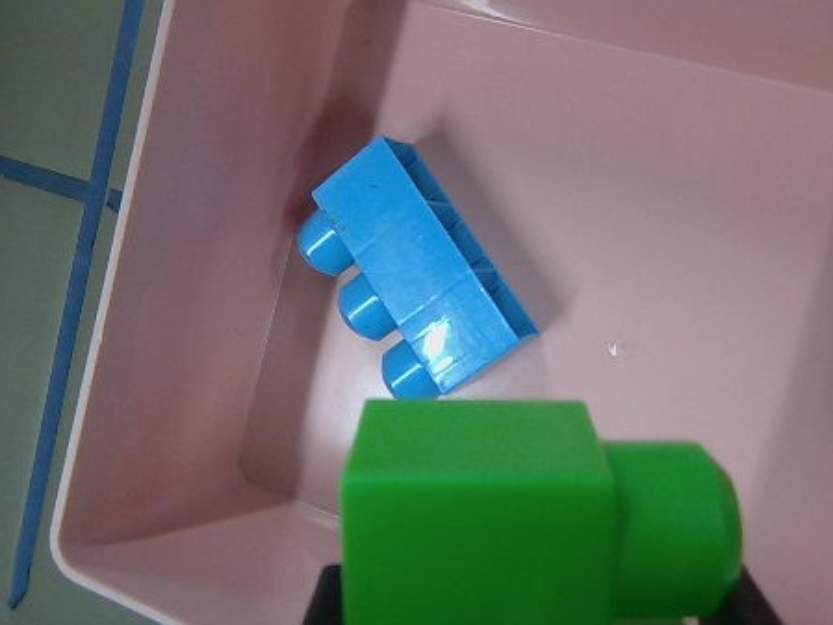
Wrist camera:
- For a two-finger grasp, how wide is the long blue three-stud brick in inches? Digits only.
= 2.3
- Give an estimate of the overall length of the long blue three-stud brick. Report lengths in inches. Digits only.
= 3.7
- Let me check the distance from the long blue three-stud brick at x=429, y=284 to the shallow pink plastic box at x=757, y=182. Report lengths in inches. Digits only.
= 5.0
